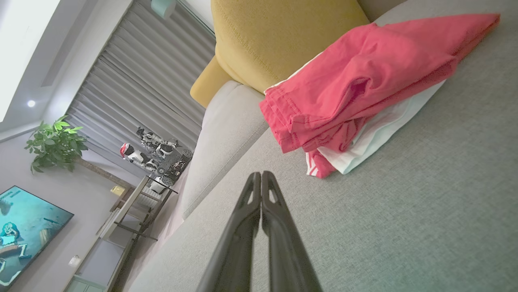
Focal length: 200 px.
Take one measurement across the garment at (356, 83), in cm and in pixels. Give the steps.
Real size ≈ 22.0 cm
Endpoints: (280, 146), (438, 17)
Apparent size = √((438 - 280)² + (146 - 17)²) = 204 px
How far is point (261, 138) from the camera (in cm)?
45.0
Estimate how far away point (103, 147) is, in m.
3.586
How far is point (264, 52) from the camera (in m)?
0.514
